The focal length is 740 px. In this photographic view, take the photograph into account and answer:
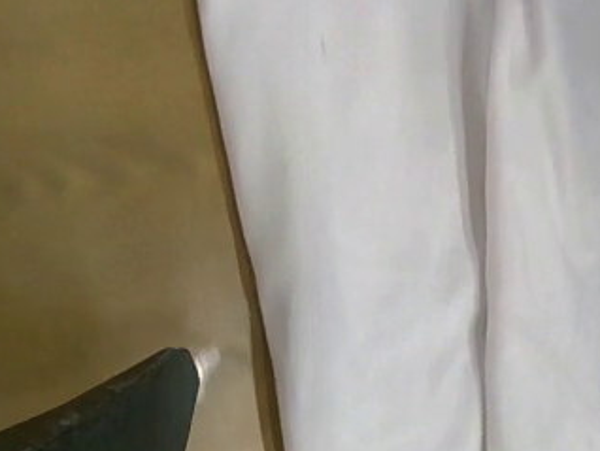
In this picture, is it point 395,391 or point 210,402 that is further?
point 395,391

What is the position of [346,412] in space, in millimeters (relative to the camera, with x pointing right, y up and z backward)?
(16, -64, -250)

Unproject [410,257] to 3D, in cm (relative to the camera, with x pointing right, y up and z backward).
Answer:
(4.0, -1.1, -26.5)

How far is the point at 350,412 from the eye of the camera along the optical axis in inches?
9.89

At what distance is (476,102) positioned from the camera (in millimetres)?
279

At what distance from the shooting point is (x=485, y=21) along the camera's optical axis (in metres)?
0.28

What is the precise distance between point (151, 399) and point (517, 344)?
0.617 ft

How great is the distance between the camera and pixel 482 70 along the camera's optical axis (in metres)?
0.28

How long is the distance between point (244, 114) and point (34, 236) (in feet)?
0.24

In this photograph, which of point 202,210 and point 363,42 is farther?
point 363,42

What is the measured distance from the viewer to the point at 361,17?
26.2cm

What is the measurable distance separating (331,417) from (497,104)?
13.3cm

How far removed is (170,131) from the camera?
0.24 metres

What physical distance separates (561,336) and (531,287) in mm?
27

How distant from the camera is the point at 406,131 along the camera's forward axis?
267 mm

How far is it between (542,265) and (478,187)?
42 millimetres

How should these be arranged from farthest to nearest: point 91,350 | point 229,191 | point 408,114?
point 408,114 → point 229,191 → point 91,350

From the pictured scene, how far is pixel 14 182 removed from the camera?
21.7 cm

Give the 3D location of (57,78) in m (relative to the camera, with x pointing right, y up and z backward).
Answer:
(-0.068, 0.042, -0.224)

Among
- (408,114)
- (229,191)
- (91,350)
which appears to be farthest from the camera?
(408,114)

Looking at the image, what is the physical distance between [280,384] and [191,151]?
3.10 inches

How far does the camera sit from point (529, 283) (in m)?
0.28
